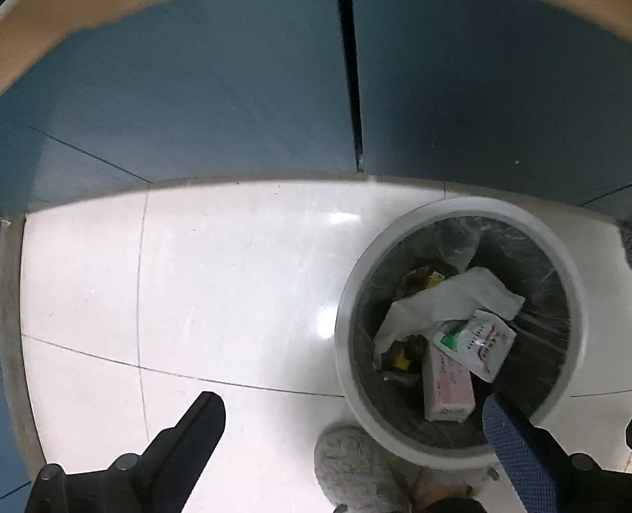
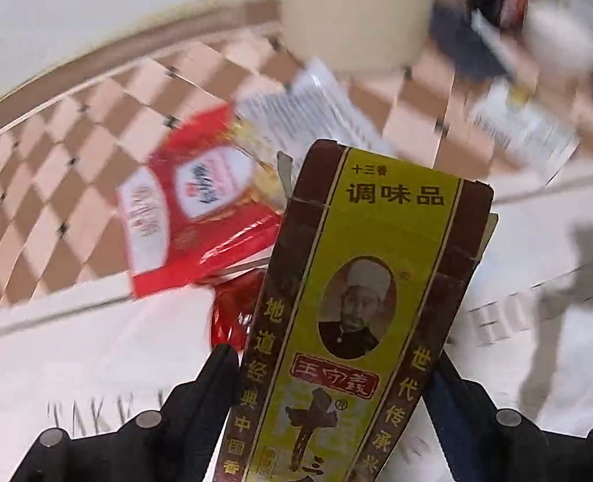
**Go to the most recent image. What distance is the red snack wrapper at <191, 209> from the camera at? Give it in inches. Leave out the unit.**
12.1

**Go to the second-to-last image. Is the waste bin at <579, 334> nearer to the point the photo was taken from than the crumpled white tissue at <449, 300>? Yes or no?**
Yes

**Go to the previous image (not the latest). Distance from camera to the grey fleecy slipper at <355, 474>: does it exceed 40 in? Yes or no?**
No

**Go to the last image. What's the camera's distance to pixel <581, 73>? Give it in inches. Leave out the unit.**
11.6

